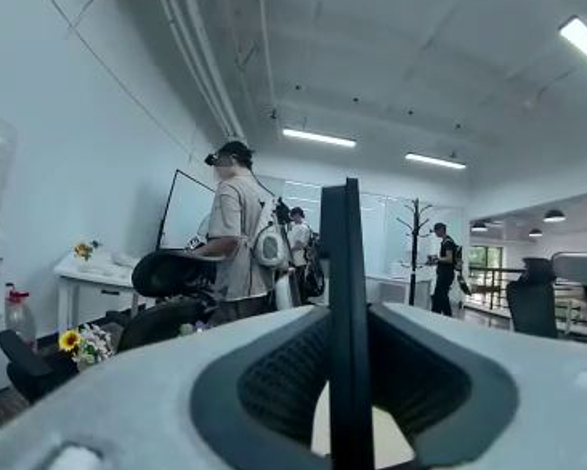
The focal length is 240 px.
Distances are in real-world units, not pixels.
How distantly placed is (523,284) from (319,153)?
4.404 metres

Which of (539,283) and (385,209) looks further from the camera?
(385,209)

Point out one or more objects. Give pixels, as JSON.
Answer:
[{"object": "handset", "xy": [433, 259]}]

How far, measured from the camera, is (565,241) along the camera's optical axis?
385.4 cm

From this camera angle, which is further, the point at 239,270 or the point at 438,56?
the point at 438,56

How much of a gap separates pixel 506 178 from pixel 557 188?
1.209 metres

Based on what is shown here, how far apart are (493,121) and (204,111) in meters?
5.085

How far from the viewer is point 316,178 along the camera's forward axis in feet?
15.899

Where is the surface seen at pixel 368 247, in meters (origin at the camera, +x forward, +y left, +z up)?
(4.775, -1.488, -0.288)

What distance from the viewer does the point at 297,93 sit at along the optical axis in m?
3.820

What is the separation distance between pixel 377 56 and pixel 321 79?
1045 millimetres

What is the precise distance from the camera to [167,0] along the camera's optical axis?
1.349m

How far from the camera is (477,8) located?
4.560 feet

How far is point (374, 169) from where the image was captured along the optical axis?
4.858 m

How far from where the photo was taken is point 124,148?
2.049 meters

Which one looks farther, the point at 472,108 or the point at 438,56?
the point at 472,108

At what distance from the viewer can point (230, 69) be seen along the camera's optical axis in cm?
328.3

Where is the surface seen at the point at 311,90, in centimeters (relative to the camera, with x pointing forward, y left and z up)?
(373.9, -23.8, 248.8)
